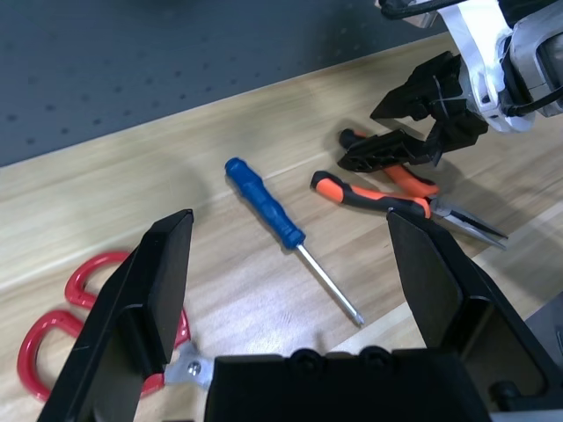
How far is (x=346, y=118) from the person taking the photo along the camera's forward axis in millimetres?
336

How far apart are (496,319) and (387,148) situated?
206 mm

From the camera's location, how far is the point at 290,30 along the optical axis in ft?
1.016

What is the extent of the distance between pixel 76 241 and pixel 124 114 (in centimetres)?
11.2

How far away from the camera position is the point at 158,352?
0.291 ft

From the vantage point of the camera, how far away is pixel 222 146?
0.303 m

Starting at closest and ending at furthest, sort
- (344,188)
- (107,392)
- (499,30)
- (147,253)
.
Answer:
(107,392)
(147,253)
(499,30)
(344,188)

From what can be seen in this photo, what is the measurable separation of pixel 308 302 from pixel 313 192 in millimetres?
93

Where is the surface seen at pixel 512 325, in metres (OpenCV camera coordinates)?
(0.049, 0.024, 0.072)

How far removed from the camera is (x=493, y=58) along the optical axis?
8.02 inches

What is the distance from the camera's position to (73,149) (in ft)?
0.929

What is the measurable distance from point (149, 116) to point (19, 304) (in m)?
0.174

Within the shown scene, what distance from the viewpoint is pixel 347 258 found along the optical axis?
260 mm

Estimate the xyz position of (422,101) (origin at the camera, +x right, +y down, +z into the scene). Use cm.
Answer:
(10.5, -8.2, 25.6)

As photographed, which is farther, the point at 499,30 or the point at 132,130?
the point at 132,130

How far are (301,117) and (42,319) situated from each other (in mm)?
258

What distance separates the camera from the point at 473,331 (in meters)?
0.084

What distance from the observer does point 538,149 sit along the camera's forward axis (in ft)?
1.156

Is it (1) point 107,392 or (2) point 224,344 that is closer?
(1) point 107,392

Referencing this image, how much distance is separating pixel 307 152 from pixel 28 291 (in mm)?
231

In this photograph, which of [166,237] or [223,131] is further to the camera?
[223,131]

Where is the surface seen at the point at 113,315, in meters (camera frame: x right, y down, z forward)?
(-0.037, 0.023, 0.076)

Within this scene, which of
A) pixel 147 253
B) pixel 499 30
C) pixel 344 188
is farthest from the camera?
pixel 344 188
